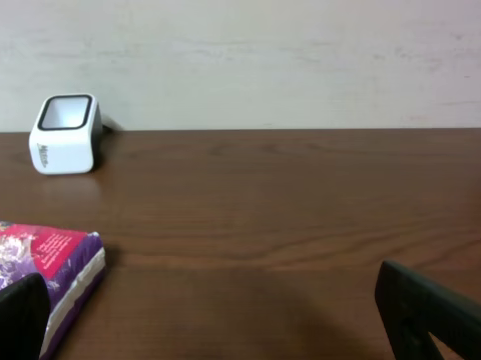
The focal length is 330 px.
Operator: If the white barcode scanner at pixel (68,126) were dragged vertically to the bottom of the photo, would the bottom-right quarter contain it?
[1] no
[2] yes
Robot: [1] no
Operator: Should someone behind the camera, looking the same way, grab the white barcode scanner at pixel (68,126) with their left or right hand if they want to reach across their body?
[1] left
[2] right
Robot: [2] right
